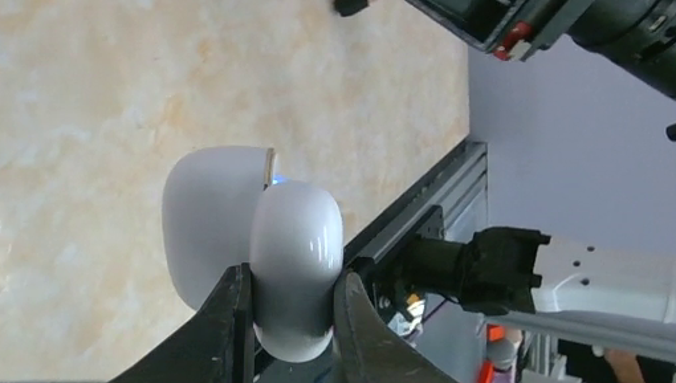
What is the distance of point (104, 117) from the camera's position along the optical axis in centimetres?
29.8

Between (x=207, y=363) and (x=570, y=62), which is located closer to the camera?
(x=207, y=363)

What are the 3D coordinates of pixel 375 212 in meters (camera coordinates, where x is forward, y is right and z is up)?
(0.602, 0.038, -0.022)

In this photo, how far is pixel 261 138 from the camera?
16.59 inches

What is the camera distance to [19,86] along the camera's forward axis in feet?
0.84

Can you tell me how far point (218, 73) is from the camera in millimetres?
374

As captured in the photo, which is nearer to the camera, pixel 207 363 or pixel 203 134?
pixel 207 363

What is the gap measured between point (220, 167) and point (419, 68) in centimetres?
55.5

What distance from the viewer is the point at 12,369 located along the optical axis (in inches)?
10.32

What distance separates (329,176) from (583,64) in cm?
46.2

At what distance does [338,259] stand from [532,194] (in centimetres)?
82.5

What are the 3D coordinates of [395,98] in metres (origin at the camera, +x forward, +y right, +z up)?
(0.619, 0.060, 0.098)

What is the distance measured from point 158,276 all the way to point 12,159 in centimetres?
11.8

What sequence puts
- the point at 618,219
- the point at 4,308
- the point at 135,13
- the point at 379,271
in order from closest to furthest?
the point at 4,308
the point at 135,13
the point at 379,271
the point at 618,219

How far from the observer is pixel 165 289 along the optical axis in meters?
0.35

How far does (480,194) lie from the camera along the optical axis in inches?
35.66

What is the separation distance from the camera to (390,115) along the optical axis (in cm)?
61.0
